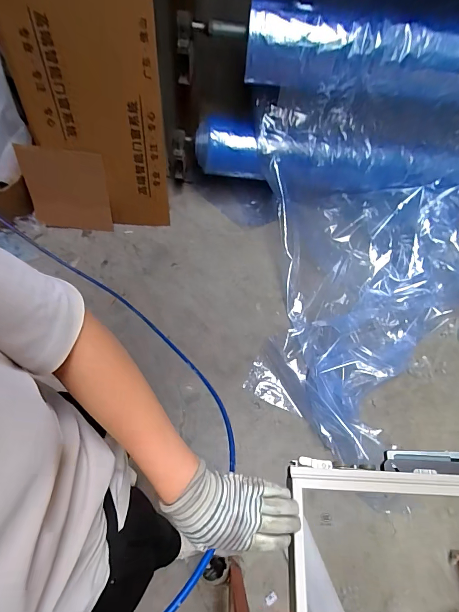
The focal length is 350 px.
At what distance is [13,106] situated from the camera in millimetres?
1500

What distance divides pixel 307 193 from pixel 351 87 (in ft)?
1.52

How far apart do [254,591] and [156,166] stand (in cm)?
166.6

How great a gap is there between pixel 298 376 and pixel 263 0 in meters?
1.27

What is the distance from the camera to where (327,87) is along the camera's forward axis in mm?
1428

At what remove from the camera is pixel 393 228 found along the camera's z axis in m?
1.73

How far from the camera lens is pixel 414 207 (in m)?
1.70

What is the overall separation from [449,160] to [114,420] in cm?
183.9

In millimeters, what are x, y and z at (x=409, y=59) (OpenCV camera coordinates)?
(604, -800, 1361)

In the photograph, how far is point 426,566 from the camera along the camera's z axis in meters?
1.09

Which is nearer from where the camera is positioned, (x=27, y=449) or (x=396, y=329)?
(x=27, y=449)

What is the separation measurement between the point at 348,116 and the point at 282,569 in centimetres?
173.9

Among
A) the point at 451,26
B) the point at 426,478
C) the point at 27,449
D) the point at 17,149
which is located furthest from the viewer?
the point at 17,149

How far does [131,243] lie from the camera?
171.9cm

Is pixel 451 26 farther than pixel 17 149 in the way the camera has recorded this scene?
No

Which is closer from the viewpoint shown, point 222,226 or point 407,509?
point 407,509

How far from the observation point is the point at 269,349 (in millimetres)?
1497

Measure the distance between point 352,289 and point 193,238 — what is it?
791 millimetres

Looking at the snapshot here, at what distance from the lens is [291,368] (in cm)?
145.3

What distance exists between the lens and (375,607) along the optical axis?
3.240ft

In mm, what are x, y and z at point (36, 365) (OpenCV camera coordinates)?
(-163, 53, 288)

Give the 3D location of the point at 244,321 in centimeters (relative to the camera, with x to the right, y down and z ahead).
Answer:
(6.6, 9.1, 156.6)

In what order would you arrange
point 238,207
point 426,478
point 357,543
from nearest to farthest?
point 426,478 < point 357,543 < point 238,207
